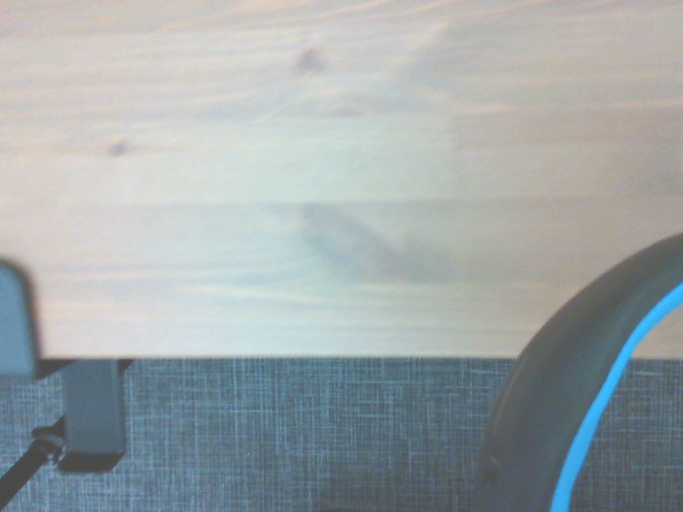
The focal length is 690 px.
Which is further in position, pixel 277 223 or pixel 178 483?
pixel 178 483

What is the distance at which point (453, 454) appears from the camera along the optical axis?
3.898 feet

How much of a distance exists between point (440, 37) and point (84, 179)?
0.201m

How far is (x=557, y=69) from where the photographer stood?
35.0cm

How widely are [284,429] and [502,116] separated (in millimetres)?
945

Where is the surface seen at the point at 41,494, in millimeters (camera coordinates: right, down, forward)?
(-535, 426, 1254)

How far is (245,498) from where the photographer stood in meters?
1.219

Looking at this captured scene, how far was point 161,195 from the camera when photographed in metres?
0.371

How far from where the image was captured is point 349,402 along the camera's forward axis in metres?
1.195

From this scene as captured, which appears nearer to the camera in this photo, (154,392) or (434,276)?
(434,276)

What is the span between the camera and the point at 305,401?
119.9 centimetres

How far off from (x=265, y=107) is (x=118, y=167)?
85mm

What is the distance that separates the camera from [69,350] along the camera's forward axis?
38.5cm

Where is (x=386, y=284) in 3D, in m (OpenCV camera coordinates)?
(0.024, 0.015, 0.368)

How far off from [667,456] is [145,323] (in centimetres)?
105.6

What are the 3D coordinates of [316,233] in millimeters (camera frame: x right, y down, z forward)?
(-13, -12, 367)

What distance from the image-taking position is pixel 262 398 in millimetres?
1202

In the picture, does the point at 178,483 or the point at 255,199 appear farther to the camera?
the point at 178,483

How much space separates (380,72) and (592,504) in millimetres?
1045

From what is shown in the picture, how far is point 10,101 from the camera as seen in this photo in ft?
1.230

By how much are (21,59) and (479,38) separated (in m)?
0.240
